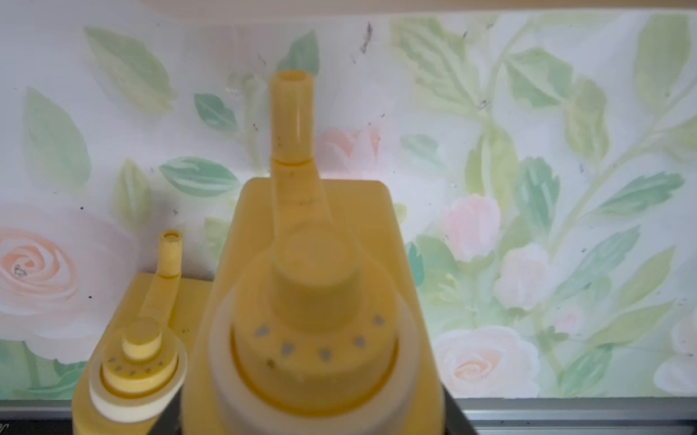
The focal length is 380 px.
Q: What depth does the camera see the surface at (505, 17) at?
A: 6.5 in
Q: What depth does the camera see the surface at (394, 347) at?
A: 2.7 in
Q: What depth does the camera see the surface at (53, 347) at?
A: 8.7 in
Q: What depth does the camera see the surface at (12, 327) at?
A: 8.3 in
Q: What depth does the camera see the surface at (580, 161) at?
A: 8.1 in
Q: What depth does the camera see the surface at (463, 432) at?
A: 3.1 in
